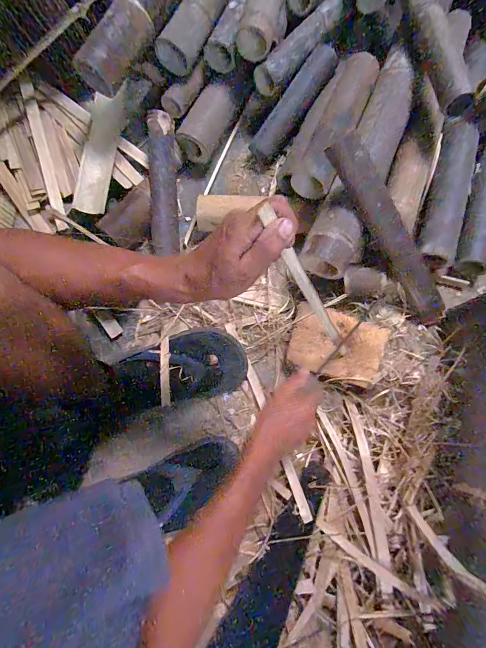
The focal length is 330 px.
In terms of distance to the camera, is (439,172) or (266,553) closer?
(266,553)

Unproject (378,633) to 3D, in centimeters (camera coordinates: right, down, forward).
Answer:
(20.3, 45.7, 50.7)

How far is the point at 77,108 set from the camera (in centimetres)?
64.0

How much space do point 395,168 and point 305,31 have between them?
0.337m

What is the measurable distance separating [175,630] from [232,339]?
0.449 metres

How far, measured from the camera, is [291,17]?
0.621 meters

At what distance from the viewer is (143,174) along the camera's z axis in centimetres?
65.1

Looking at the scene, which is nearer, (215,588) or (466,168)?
(215,588)

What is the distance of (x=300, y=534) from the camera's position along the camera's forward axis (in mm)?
535

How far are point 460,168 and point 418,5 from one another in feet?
1.152

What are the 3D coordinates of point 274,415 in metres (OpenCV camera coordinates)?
(0.058, 0.164, 0.602)

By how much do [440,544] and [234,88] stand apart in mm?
878

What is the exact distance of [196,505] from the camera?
1.812ft

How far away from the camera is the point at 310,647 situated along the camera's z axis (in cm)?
52.3

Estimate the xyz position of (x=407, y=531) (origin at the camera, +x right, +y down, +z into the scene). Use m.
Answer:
(0.252, 0.315, 0.508)

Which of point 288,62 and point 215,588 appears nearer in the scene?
point 215,588

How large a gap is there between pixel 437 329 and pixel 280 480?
1.304 ft

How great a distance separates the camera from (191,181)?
0.689 m

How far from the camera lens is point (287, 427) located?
594 mm

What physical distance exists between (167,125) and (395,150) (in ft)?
1.418

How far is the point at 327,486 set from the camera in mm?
543
